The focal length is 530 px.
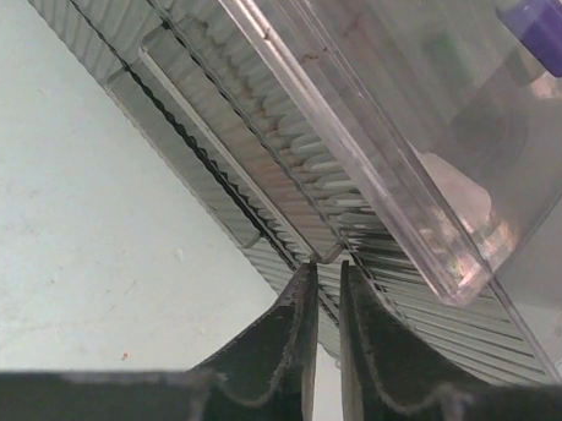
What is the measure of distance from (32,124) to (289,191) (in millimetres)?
123

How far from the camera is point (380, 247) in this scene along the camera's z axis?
12.1 centimetres

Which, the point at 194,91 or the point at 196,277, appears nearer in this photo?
the point at 194,91

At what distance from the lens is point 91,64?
7.68 inches

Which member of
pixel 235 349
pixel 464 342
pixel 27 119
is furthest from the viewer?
pixel 27 119

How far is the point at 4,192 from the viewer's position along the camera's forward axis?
205 mm

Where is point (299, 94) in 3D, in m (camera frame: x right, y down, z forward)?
(0.003, -0.016, 0.074)

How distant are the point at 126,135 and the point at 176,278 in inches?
2.46

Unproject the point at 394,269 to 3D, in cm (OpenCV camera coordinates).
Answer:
(2.7, 1.4, 12.4)

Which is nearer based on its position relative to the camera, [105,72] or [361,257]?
[361,257]

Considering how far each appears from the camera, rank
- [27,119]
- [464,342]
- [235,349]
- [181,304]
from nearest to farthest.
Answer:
[235,349] → [464,342] → [27,119] → [181,304]

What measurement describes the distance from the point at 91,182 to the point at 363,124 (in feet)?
0.536

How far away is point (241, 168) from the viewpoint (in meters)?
0.147

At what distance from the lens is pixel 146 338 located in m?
0.225

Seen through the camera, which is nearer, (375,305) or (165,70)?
(375,305)

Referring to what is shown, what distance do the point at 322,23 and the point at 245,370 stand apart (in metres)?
0.051

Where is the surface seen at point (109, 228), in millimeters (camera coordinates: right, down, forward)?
(-68, 7, 219)

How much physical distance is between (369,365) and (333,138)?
3.4 cm

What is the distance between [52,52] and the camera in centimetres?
21.0

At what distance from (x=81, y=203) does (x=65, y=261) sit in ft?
0.076

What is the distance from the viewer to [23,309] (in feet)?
0.683

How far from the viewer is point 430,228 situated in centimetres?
8.2

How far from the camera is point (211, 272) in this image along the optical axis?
0.768 ft
